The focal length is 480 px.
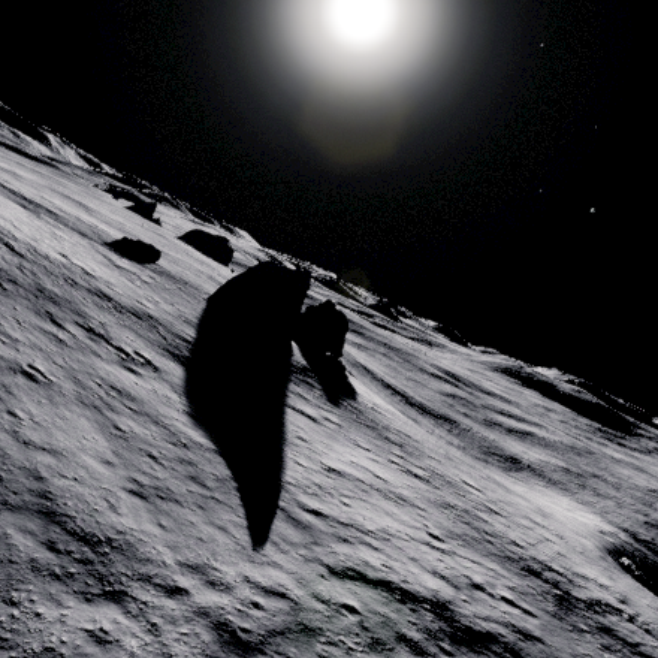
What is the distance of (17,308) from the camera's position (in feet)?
56.5

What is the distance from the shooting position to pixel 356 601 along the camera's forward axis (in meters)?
11.9

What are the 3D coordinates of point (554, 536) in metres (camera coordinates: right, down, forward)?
(13.37, 12.35, 26.99)

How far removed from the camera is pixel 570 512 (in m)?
61.3

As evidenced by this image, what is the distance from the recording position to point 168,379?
19.7 metres

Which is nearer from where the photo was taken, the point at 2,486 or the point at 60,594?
the point at 60,594

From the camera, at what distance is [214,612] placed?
9.52m

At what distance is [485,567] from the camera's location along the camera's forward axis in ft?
58.1

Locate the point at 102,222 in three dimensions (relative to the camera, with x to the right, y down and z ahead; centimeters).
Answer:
(-2274, -1055, 5036)

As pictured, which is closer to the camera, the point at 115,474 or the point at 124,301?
the point at 115,474

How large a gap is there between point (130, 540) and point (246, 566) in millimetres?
2792

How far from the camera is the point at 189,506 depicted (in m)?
12.4

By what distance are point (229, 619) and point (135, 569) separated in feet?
7.12

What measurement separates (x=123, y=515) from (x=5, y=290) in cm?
1139

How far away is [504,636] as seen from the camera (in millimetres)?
13679

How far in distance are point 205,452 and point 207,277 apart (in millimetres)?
39604

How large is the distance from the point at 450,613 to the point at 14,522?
11.5 meters

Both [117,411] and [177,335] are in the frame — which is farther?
[177,335]

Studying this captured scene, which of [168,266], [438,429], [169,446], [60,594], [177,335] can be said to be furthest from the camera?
[438,429]

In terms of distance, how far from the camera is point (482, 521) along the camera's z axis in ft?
73.7

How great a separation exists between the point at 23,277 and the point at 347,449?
15.7 m

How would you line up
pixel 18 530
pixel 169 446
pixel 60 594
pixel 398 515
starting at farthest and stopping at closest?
pixel 398 515, pixel 169 446, pixel 18 530, pixel 60 594

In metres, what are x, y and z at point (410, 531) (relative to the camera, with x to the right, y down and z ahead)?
(3.11, 7.73, 17.53)
